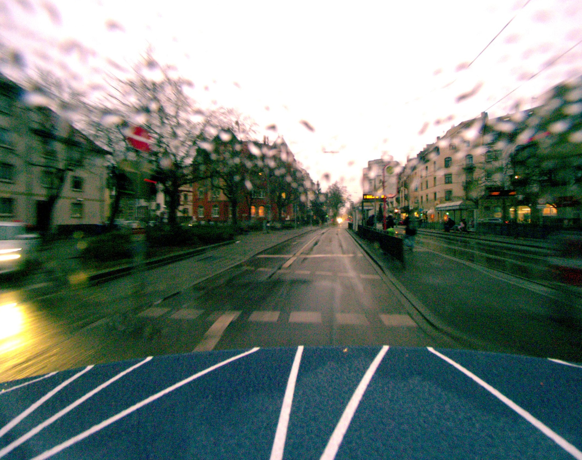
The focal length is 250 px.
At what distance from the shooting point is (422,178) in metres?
62.3

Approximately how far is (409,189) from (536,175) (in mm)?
79543

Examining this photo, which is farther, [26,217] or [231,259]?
[26,217]

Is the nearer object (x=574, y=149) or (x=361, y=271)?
(x=574, y=149)

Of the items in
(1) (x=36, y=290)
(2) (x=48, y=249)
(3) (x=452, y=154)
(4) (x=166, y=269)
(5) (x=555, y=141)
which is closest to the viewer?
(5) (x=555, y=141)

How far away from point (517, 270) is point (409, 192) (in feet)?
242

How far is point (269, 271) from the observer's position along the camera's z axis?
874 centimetres

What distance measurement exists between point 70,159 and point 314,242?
2393 cm

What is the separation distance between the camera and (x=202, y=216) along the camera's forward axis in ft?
177

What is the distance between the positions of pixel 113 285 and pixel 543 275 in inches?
352

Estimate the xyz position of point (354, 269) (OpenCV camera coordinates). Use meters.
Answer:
(2.27, 1.40, 8.90)

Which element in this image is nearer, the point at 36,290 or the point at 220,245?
the point at 36,290

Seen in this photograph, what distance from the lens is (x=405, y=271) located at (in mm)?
7421

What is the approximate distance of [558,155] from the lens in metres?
3.28

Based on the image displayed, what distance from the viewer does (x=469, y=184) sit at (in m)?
44.9

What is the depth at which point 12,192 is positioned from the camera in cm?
2334

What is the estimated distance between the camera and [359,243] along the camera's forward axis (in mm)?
16646

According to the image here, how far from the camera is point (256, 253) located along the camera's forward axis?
40.9 feet

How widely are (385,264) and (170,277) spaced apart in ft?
23.3

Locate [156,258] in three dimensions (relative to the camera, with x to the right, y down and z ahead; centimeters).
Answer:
(-543, 113, 1053)

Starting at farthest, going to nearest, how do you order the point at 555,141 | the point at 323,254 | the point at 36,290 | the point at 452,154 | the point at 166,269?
the point at 452,154 → the point at 323,254 → the point at 166,269 → the point at 36,290 → the point at 555,141

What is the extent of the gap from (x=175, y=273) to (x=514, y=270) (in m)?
11.3

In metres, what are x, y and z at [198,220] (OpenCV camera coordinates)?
(-19.41, -2.16, 54.26)
